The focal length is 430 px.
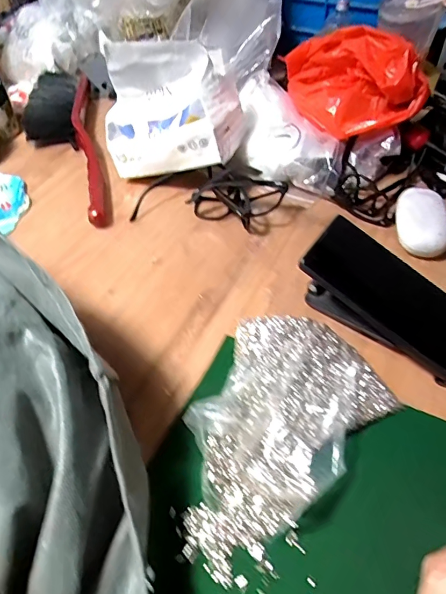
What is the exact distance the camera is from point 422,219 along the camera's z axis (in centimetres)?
47.4

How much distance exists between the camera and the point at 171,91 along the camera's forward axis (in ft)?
1.693

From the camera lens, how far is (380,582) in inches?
11.45

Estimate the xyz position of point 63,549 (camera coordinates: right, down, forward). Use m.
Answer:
(-0.097, 0.153, 0.261)

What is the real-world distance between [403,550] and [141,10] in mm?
702

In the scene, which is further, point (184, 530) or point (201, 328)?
point (201, 328)

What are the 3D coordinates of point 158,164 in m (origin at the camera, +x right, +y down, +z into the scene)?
(-0.080, -0.165, 0.534)

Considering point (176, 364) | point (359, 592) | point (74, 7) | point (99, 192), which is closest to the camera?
point (359, 592)

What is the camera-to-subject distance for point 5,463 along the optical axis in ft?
0.873

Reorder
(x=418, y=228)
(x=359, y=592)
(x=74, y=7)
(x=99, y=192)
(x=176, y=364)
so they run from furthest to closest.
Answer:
(x=74, y=7)
(x=99, y=192)
(x=418, y=228)
(x=176, y=364)
(x=359, y=592)

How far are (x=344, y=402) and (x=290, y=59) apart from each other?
45.7 cm

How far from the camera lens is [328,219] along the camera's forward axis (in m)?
0.528

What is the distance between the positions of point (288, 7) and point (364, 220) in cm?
56.3

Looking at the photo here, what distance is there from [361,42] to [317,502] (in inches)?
18.52

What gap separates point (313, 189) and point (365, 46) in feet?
0.543

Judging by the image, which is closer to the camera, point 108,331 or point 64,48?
point 108,331

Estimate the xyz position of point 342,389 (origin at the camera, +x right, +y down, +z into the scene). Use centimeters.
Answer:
(9.8, 7.6, 35.5)

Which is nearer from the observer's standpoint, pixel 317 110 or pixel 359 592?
pixel 359 592

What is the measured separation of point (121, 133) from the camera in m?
0.547

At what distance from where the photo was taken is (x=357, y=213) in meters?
0.530

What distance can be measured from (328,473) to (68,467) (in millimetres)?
187

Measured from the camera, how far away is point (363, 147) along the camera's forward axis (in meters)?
0.555

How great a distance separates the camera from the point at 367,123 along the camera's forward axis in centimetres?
53.4
